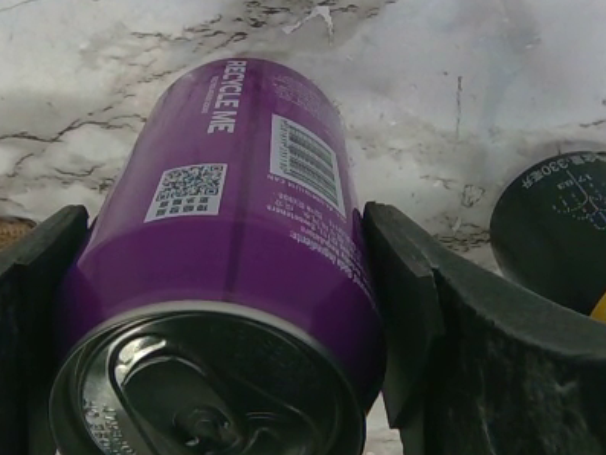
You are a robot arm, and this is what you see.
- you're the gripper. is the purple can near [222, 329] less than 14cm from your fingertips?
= yes
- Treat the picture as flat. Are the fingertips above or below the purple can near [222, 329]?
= above
